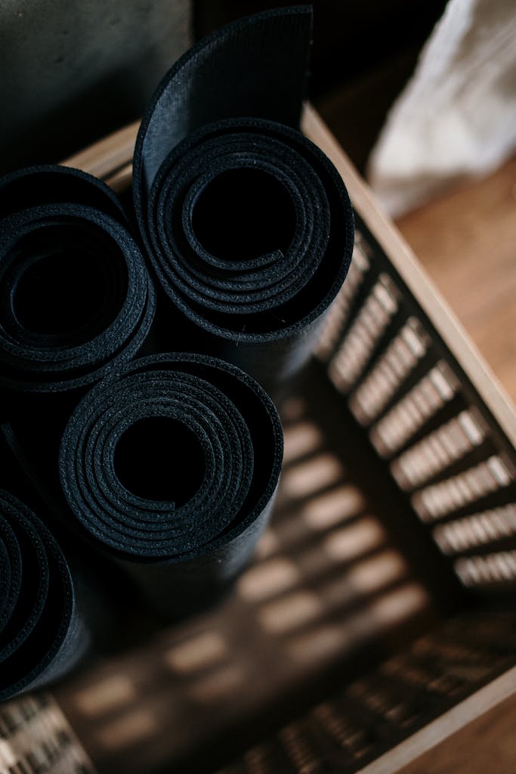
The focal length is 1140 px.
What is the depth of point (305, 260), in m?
0.58
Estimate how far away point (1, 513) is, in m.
0.56
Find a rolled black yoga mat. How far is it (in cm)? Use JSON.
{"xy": [241, 198], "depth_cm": 62.9}
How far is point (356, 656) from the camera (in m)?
0.78
